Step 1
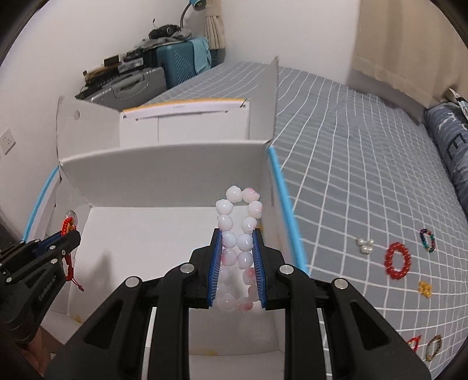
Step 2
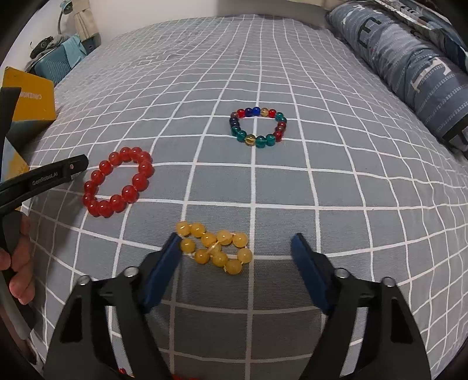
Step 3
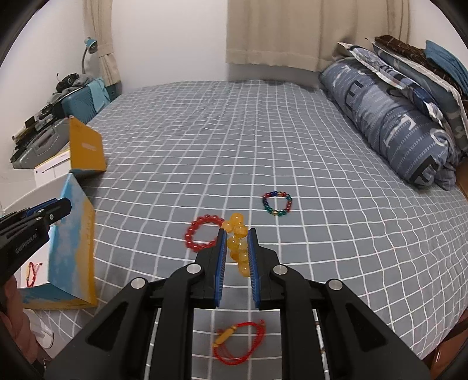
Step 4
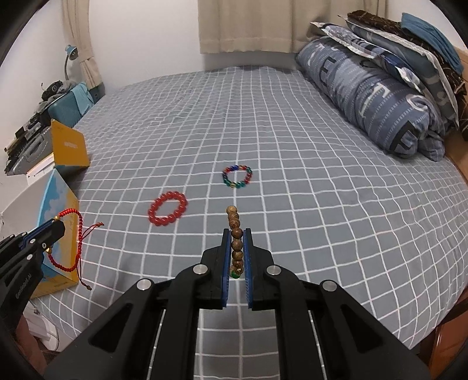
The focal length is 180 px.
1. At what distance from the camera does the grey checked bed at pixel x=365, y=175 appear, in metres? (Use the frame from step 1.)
0.366 metres
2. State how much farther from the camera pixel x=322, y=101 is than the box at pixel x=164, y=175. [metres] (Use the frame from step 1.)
0.463 metres
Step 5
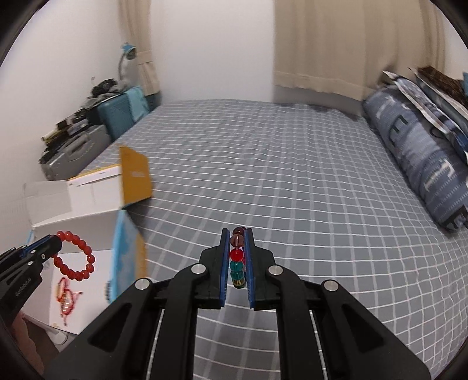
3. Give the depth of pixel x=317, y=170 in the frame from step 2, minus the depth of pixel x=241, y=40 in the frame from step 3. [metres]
-0.589 metres
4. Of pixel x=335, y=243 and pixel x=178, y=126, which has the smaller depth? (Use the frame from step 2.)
Pixel x=335, y=243
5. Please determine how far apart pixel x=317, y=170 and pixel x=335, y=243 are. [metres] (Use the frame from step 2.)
0.065 metres
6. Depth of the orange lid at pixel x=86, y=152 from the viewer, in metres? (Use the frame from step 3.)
0.314 metres
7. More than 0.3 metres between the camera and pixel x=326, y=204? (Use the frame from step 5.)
Yes
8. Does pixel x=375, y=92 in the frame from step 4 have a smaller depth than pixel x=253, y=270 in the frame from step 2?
No
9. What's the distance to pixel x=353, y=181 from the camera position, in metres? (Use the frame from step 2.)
0.142 metres
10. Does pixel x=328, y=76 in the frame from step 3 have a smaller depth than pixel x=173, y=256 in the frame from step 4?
No
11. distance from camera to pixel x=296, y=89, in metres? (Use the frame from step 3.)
0.898 metres
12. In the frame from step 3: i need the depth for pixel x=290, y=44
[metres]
0.695 metres
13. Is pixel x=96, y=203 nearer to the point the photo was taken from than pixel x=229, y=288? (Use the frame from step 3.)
No
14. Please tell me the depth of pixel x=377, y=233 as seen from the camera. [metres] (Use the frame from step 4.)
0.248 metres
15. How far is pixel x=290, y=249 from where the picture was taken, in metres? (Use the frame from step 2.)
0.113 metres
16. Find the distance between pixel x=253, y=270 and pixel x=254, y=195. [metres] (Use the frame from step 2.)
0.055 metres
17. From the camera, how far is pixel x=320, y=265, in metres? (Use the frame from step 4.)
0.230 metres
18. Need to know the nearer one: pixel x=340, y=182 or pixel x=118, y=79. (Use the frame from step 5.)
Pixel x=340, y=182
